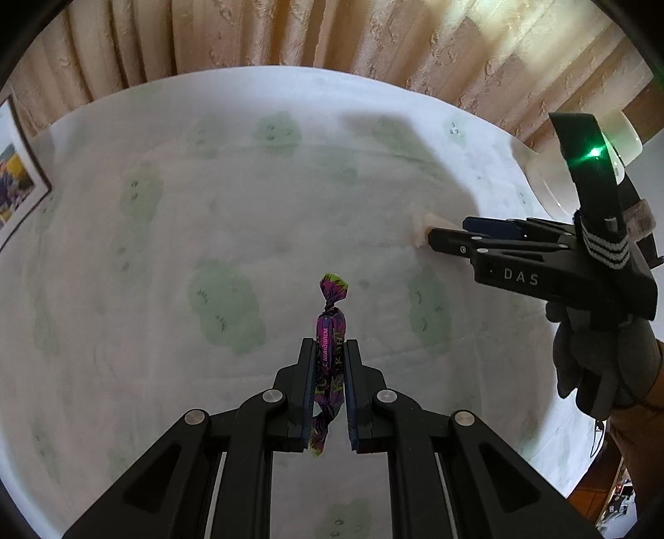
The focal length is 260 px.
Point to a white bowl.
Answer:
[555, 181]

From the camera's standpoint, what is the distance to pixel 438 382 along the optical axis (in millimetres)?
175

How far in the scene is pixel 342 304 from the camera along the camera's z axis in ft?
0.57

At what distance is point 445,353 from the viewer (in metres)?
0.18

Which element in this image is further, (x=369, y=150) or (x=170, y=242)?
(x=369, y=150)

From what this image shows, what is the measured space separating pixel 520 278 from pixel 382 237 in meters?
0.11

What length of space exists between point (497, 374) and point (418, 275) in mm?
125

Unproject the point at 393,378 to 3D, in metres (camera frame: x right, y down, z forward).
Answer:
(0.044, 0.069, 0.168)

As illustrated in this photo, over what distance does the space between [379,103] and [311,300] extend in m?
0.24

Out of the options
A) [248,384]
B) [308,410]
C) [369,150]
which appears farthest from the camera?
[369,150]

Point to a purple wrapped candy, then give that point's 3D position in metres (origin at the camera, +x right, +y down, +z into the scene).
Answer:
[329, 331], at (-0.001, 0.023, 0.117)

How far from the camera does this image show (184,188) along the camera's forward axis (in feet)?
0.56

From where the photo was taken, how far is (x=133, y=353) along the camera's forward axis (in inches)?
5.09

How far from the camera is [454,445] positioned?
57 mm

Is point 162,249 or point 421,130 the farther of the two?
point 421,130

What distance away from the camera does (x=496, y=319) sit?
0.21 metres

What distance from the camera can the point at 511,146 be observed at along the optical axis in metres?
0.32

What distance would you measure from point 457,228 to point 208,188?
218 mm

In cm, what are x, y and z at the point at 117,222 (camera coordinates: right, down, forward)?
(-17.3, -4.7, 14.9)
